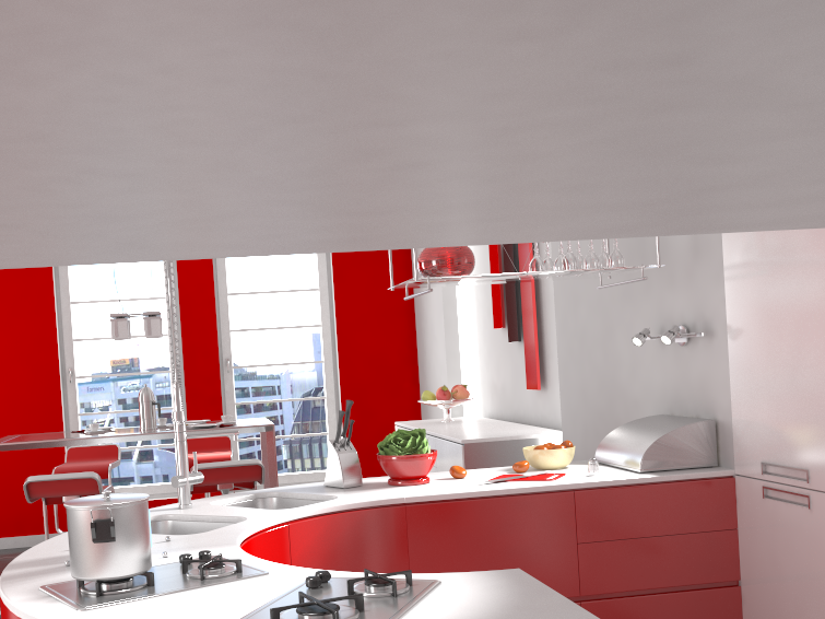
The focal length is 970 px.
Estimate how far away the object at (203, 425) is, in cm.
590.4
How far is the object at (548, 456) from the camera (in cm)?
382.9
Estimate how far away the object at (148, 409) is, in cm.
609.7
